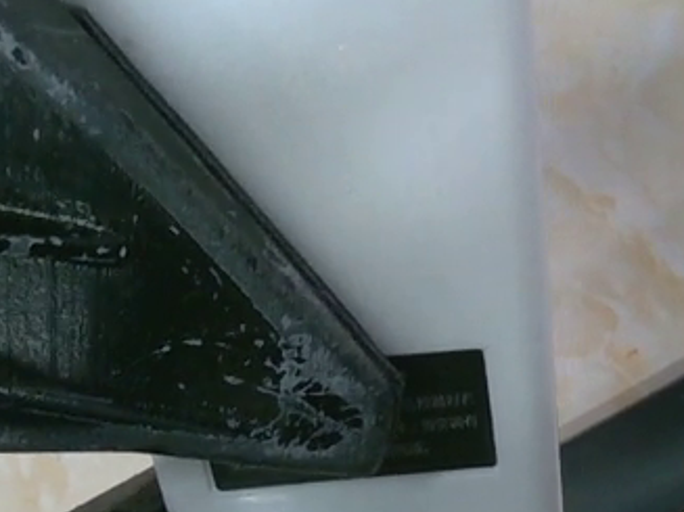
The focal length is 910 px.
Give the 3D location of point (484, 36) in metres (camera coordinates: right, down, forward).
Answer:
(0.015, -0.022, 0.094)

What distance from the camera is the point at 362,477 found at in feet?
0.37

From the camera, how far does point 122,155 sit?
0.09 meters

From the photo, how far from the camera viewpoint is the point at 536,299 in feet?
0.34

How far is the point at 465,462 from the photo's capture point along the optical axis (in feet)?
0.36

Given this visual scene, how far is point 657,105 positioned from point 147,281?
223mm

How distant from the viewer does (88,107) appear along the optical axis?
9.1cm

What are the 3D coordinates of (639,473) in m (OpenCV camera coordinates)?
(0.093, 0.068, 0.269)

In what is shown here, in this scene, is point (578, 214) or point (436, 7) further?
point (578, 214)

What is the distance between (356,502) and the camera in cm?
11.5

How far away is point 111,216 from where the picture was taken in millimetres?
96

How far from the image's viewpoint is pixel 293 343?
9.9cm

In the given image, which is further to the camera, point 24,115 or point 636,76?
point 636,76

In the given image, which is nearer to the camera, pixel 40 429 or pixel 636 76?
pixel 40 429

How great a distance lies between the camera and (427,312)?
10.5 cm

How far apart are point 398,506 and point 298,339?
31 millimetres

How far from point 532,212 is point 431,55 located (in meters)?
0.02

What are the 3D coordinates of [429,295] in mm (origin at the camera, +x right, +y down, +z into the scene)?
(10, 5, 104)

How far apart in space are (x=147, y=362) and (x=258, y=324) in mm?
13

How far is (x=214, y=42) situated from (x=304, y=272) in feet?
0.08

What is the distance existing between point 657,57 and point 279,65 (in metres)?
0.21
